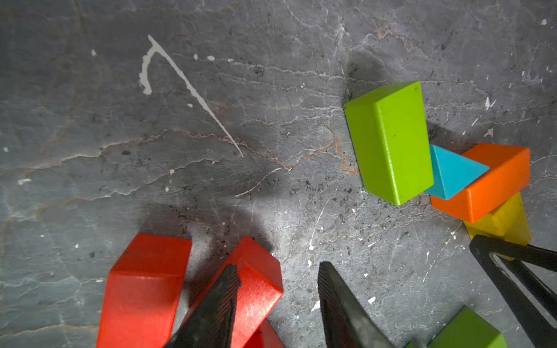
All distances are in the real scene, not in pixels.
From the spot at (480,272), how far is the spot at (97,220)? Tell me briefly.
~33.4 cm
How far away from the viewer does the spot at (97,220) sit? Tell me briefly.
10.2 cm from the camera.
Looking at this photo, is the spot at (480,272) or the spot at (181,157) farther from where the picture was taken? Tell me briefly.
The spot at (480,272) is more distant.
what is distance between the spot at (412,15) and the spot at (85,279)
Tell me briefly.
Roughly 24.3 cm in a straight line.
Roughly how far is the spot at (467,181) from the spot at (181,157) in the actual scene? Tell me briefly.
Close to 17.7 cm.
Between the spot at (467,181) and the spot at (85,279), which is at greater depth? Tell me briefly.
That's the spot at (467,181).
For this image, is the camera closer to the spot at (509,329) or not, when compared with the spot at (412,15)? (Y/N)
N
